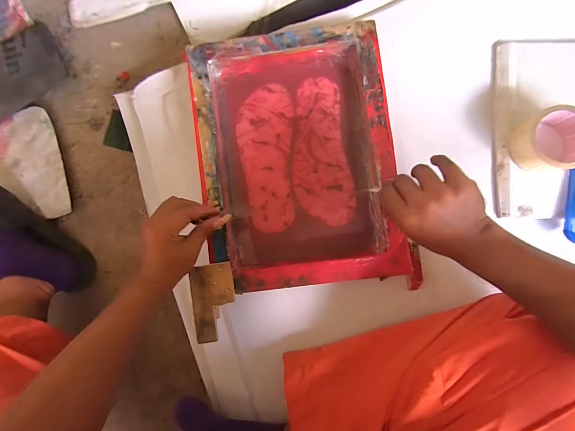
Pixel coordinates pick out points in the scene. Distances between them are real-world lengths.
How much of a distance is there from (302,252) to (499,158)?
350 mm

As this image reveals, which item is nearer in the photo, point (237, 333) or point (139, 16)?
point (237, 333)

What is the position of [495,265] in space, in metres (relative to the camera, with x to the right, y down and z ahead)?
(0.215, 0.052, 0.306)

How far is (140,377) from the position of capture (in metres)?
0.560

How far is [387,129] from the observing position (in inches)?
18.48

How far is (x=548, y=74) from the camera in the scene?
52.5cm

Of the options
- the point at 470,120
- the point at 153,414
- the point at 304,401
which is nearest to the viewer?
the point at 304,401

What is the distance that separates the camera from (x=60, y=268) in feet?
1.804

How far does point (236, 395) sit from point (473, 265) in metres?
0.421

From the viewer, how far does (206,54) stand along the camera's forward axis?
47.5 centimetres

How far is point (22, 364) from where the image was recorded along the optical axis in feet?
1.411

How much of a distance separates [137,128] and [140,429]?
0.561m

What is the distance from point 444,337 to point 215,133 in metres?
0.439

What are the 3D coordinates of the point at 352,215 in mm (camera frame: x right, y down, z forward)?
(109, 0, 494)

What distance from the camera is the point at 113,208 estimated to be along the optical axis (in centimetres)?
58.4

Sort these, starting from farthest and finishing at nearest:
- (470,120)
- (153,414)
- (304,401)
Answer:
(153,414), (470,120), (304,401)

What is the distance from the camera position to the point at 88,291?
584mm

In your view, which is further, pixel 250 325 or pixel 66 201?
pixel 66 201

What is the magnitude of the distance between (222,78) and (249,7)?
187mm

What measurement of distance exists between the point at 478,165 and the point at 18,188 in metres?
0.856

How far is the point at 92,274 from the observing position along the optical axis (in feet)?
1.928

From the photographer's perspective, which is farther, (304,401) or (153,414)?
(153,414)

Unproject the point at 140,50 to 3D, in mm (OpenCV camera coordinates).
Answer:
(-300, -336, 604)
